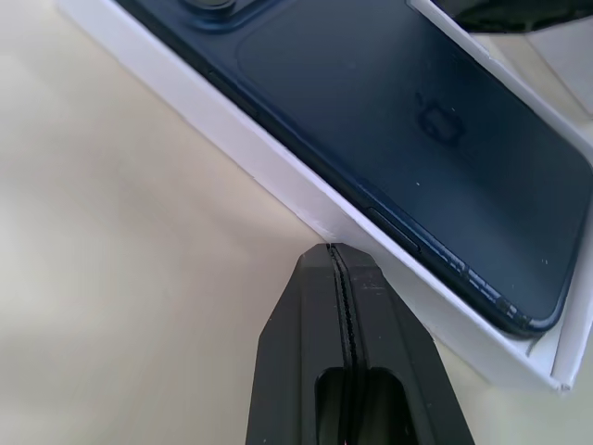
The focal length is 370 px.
the spot at pixel (62,278) distance to camera: 8.5 cm
the spot at pixel (55,320) camera range: 8.2 cm
the spot at pixel (178,286) distance from lens: 9.1 cm
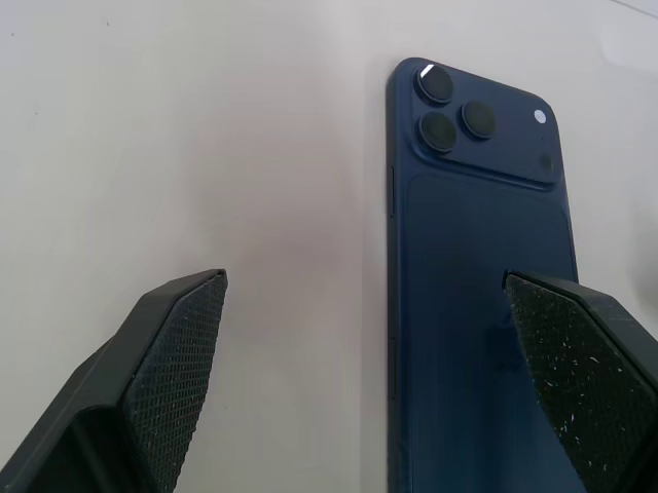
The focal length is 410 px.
the spot at pixel (90,192) distance to camera: 10.6 cm
the spot at pixel (219,23) camera range: 13.2 cm
the spot at pixel (146,331) distance from lens: 6.5 cm
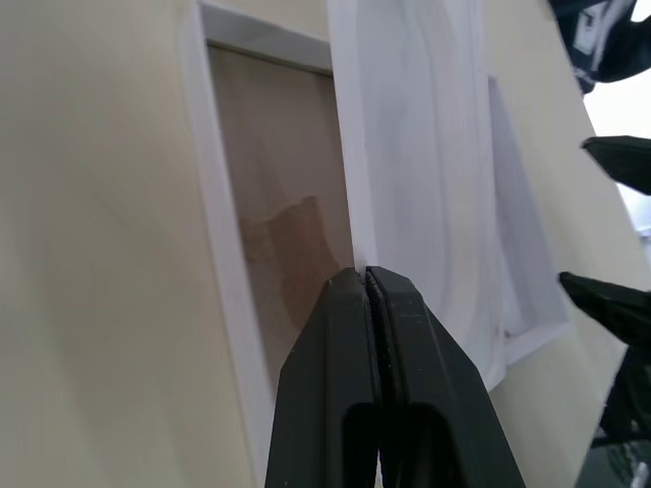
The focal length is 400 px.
the spot at pixel (360,189) distance to camera: 9.6 cm
the spot at pixel (405,355) camera range: 6.4 cm
the spot at pixel (522,196) distance from lens: 28.9 cm
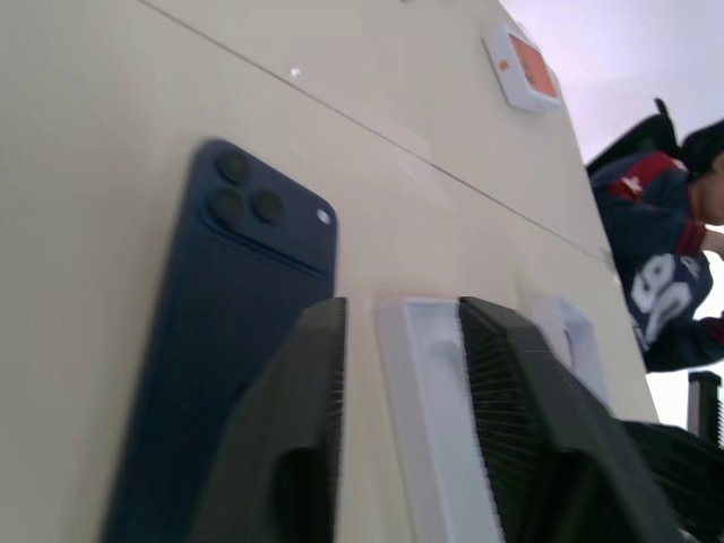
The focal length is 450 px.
the spot at pixel (96,524) distance to camera: 11.6 cm
the spot at pixel (119,160) camera range: 15.2 cm
the spot at pixel (333,76) distance from lens: 27.5 cm
